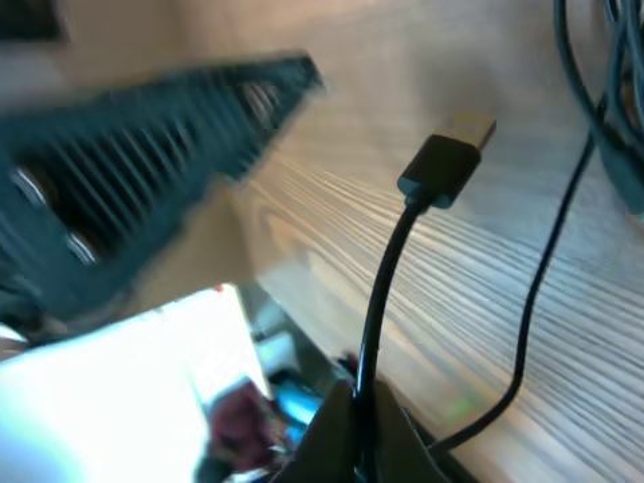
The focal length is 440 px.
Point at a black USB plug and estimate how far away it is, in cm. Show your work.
Position in the image: (443, 165)
Endpoints: (424, 142), (470, 175)
Apparent span = sqrt((470 - 424)**2 + (175 - 142)**2) = 57 px
Actual span ~ 1.6 cm
Distance = focal length * actual span / apparent span = 440 * 1.6 / 57 = 12.4 cm
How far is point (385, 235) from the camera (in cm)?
33.9
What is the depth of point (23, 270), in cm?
12.3
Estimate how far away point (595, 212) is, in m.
0.18
